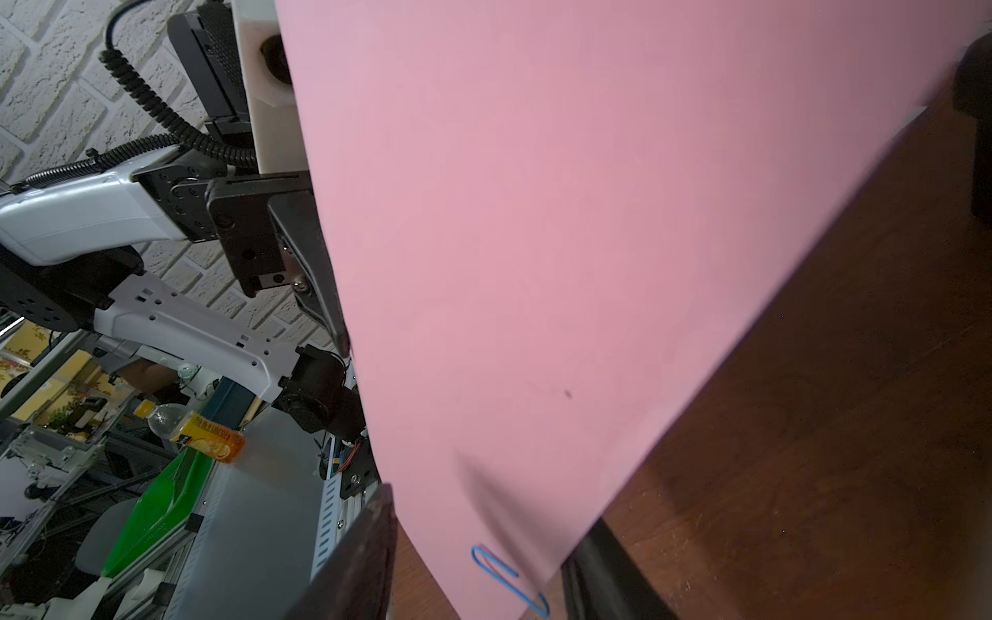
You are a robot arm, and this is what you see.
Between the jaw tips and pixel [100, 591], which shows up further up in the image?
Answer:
the jaw tips
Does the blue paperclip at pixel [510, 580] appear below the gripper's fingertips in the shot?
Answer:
yes
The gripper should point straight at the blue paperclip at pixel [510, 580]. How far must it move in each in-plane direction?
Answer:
0.9 centimeters to the right, 3.1 centimeters down
